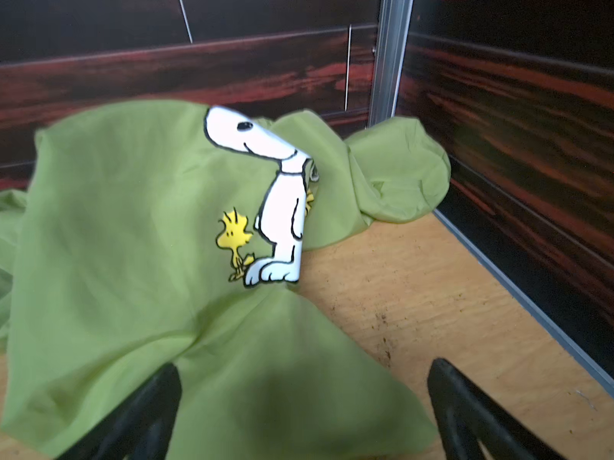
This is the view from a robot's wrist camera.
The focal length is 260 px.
Operator: Tell which is farther away: the spot at (x=518, y=383) or the spot at (x=86, y=424).
Robot: the spot at (x=518, y=383)
Operator: please estimate depth for the jacket seen at (x=116, y=239)
I need it in meters.
Robot: 0.163 m
Operator: distance from camera to the spot at (x=550, y=343)? I need it in meters.
Robot: 0.195 m
Operator: I need to know which of the spot at (x=420, y=58) and the spot at (x=457, y=415) is farther from the camera.
Robot: the spot at (x=420, y=58)
Operator: What depth would a depth sensor at the camera report for the spot at (x=453, y=249)? I need it in meters.
Robot: 0.266 m
Operator: Please tell me the depth of the spot at (x=0, y=187) as seen from the camera. I need it in meters.
Robot: 0.379 m
